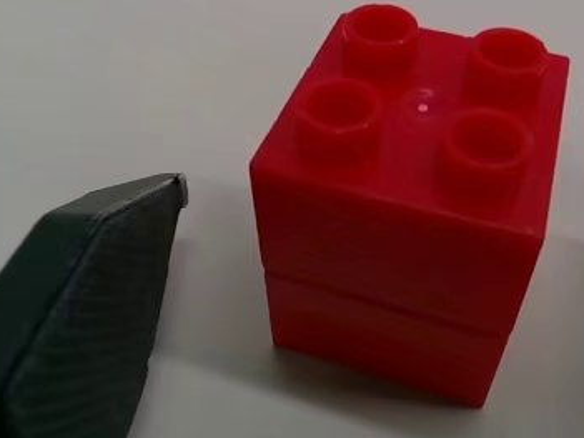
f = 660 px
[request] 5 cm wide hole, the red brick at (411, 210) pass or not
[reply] yep
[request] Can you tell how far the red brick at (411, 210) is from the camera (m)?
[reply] 0.068 m
